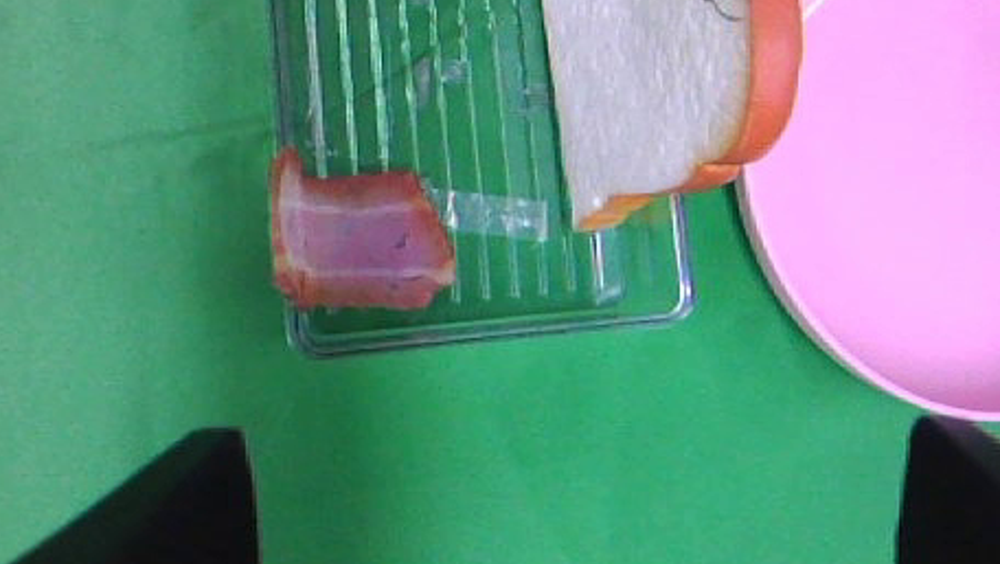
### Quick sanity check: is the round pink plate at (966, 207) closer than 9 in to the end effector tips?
no

